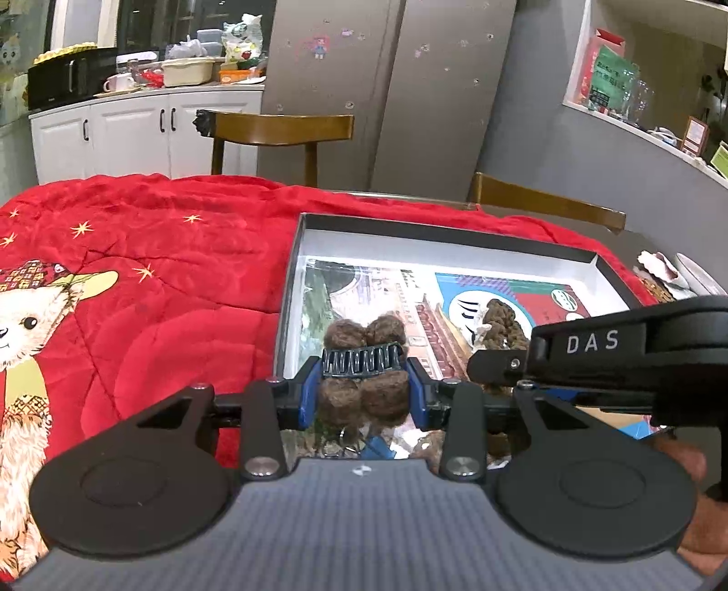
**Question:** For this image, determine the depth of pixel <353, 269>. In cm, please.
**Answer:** 27.1 cm

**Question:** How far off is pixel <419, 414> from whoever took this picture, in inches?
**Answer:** 4.0 in

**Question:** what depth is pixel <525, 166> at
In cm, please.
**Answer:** 119.4 cm

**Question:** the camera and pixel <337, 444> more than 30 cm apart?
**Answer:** nope

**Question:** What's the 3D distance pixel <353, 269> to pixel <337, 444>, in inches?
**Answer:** 6.1 in

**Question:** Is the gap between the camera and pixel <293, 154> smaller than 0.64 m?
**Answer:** nope

